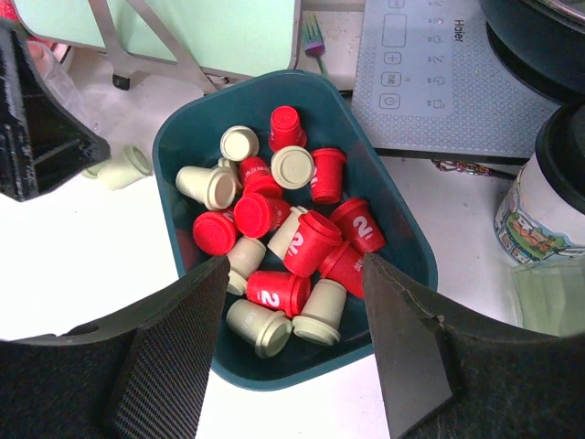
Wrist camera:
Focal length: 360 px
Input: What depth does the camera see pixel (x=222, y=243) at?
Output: 11.2 inches
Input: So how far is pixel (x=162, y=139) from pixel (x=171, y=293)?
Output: 9.1 inches
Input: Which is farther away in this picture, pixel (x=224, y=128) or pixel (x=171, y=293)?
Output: Pixel (x=224, y=128)
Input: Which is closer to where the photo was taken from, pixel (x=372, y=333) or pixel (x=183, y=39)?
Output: Pixel (x=372, y=333)
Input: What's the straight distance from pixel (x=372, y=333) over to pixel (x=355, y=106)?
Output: 9.0 inches
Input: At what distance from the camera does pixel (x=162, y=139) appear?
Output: 11.8 inches
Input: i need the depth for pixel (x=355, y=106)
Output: 12.2 inches
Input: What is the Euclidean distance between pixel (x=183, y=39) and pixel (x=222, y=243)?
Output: 8.0 inches
